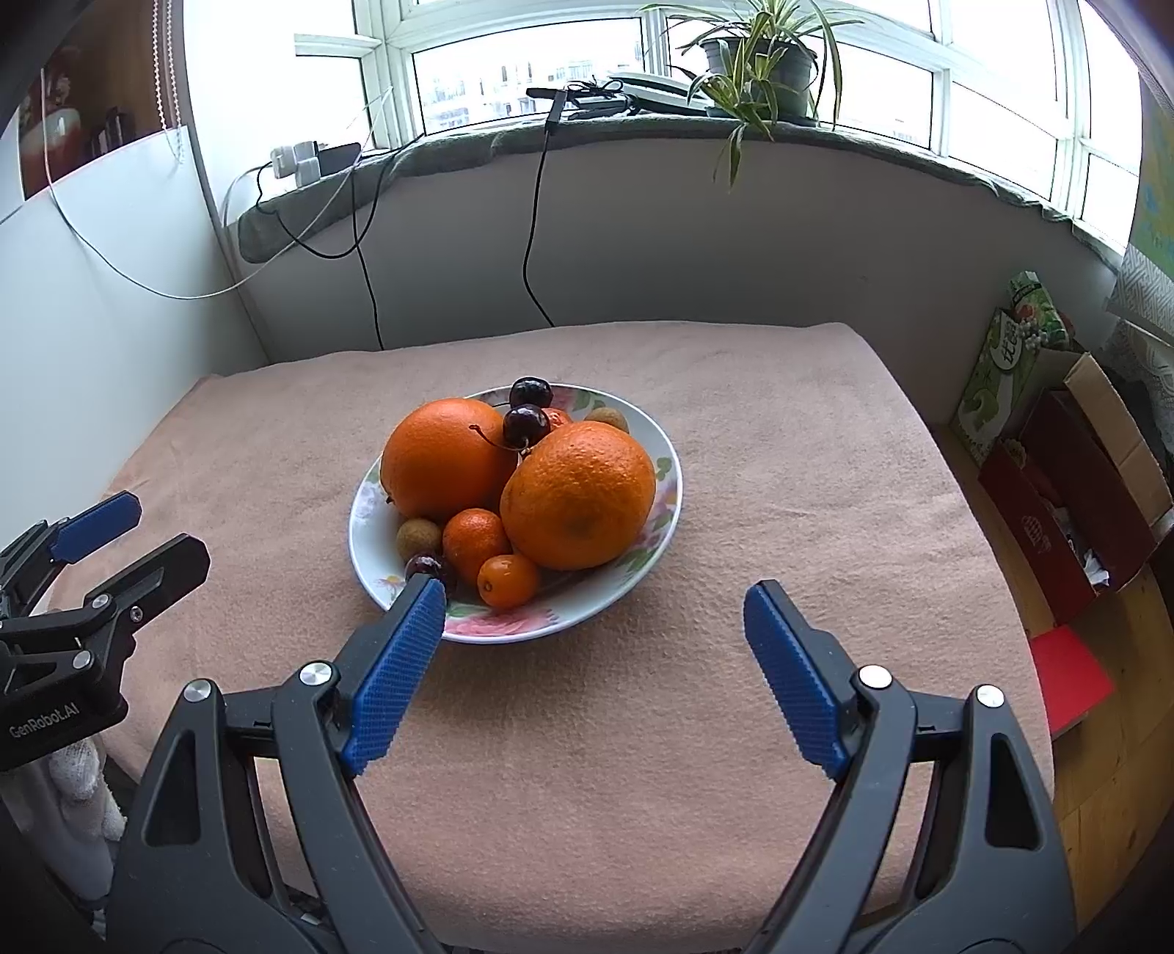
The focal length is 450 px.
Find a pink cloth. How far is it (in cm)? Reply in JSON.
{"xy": [609, 783], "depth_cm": 14.8}
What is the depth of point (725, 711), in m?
0.164
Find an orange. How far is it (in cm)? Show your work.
Position in the image: (577, 501)
Opposite edges: (539, 564), (620, 430)
Size in pixels = √((620 − 539)² + (564 − 430)²) = 157 px
Actual size ≈ 6.8 cm
Distance from the camera = focal length × actual size ÷ size in pixels = 450 × 6.8 ÷ 157 = 19.5 cm
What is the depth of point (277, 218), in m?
0.445
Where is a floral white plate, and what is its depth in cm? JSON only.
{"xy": [569, 597], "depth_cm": 19.1}
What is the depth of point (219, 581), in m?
0.229
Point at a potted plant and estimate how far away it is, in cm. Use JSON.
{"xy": [743, 91], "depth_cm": 28.8}
